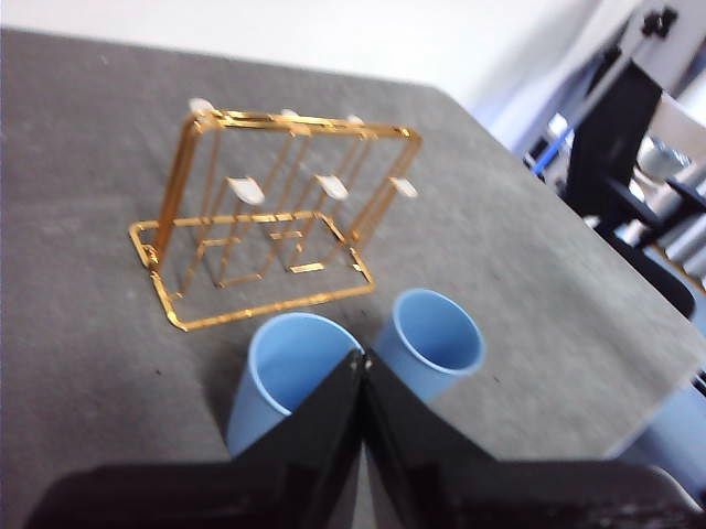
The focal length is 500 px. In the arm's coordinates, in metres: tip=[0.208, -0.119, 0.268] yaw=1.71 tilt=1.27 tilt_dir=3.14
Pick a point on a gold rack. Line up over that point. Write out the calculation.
Gold rack: pixel (295, 127)
Going straight down, the gripper lands: below the image
Offset right in the image ≈ -0.022 m
Offset up in the image ≈ 0.280 m
Image right, in the arm's axes = (cos(yaw), sin(yaw)) = (cos(1.71), sin(1.71)) = (-0.139, 0.990)
Image up, in the arm's axes = (-sin(yaw), cos(yaw)) = (-0.990, -0.139)
Move = offset right × image right + offset up × image up = -0.022 × (-0.139, 0.990) + 0.280 × (-0.990, -0.139) = (-0.274, -0.061) m
New position = tip + move = (0.208, -0.119) + (-0.274, -0.061) = (-0.066, -0.180) m
Length of the move = √((-0.274)² + (-0.061)²) = 0.281 m
Lined up already (within 0.02 m)? 0.281 ≥ 0.02, so no
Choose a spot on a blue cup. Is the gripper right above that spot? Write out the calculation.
Blue cup: pixel (430, 342)
Going straight down, the gripper lands: below the image
Offset right in the image ≈ 0.151 m
Offset up in the image ≈ 0.218 m
Image right, in the arm's axes = (cos(yaw), sin(yaw)) = (cos(1.71), sin(1.71)) = (-0.139, 0.990)
Image up, in the arm's axes = (-sin(yaw), cos(yaw)) = (-0.990, -0.139)
Move = offset right × image right + offset up × image up = 0.151 × (-0.139, 0.990) + 0.218 × (-0.990, -0.139) = (-0.237, 0.119) m
New position = tip + move = (0.208, -0.119) + (-0.237, 0.119) = (-0.029, 0.000) m
Length of the move = √((-0.237)² + 0.119²) = 0.265 m
Lined up (within 0.02 m)? 0.265 ≥ 0.02, so no
